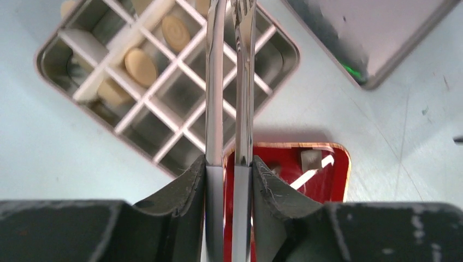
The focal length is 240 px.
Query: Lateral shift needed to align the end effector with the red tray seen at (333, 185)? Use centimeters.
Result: Right 14.1 centimeters.
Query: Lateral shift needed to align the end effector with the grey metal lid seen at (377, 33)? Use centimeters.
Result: Right 18.5 centimeters.
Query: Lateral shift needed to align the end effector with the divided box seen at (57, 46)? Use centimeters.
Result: Left 16.0 centimeters.
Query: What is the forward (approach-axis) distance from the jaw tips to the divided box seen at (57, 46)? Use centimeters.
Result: 11.8 centimeters.
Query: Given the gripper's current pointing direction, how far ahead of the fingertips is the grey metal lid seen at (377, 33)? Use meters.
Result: 0.201 meters.
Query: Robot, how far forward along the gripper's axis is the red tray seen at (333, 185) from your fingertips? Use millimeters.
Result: 66 millimeters.
